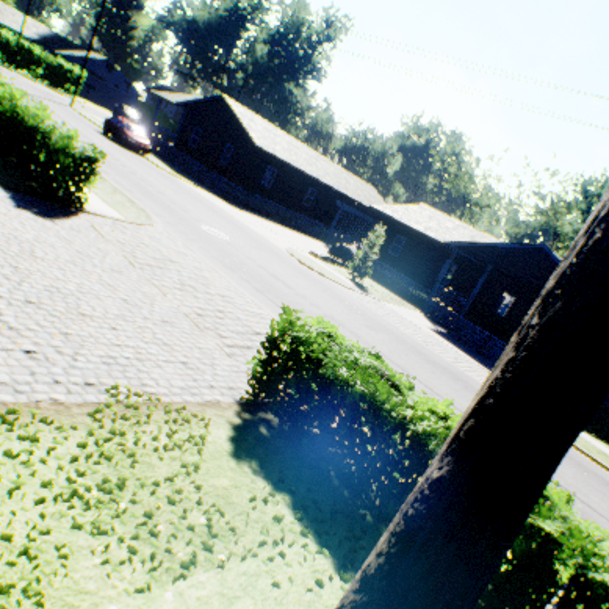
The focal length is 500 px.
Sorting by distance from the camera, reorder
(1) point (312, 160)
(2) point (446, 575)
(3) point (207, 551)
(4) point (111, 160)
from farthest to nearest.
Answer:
(1) point (312, 160)
(4) point (111, 160)
(3) point (207, 551)
(2) point (446, 575)

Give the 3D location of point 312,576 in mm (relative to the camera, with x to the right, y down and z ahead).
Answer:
(96, 3059, 5349)

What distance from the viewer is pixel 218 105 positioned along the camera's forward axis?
1745 inches

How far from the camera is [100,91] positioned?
73.5 metres

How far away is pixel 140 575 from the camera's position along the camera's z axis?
14.9 ft

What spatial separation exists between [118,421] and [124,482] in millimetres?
1249

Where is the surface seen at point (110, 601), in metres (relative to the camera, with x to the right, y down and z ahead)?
(-1.61, 2.50, 4.17)

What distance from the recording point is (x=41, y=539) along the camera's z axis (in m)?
4.51

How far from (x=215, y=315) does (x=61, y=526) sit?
783cm

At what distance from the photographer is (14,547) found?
14.2 feet

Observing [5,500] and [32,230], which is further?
[32,230]

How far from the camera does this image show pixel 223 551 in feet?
17.0

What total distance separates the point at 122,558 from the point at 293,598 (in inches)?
68.1

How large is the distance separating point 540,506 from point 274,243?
24.6 metres

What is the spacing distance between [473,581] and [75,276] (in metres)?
10.2

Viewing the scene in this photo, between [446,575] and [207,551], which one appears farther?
[207,551]

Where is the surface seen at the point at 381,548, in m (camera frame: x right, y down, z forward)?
(0.47, 1.47, 2.85)

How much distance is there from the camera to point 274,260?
23.7m

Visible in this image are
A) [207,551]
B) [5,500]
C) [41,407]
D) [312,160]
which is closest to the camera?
[5,500]

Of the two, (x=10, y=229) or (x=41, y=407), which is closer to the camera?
(x=41, y=407)

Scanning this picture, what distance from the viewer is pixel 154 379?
8146 mm

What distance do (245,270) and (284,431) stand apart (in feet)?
36.3

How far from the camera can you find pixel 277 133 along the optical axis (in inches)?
1810
